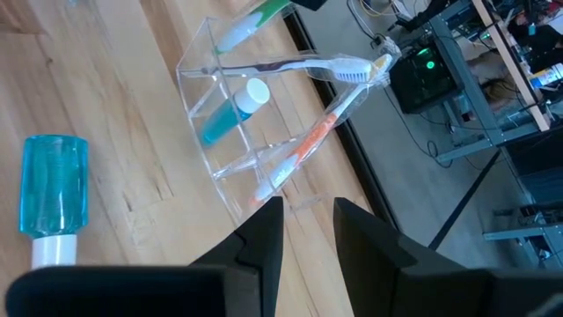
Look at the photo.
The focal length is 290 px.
**In the camera's view, which way, right or left, should the teal tube near column 230, row 112 be pushed to move it toward the gripper?**
right

**Seen from the wrist camera, if the gripper carried a box over to the teal tube near column 230, row 112, which way would the gripper move, left or right?**
left

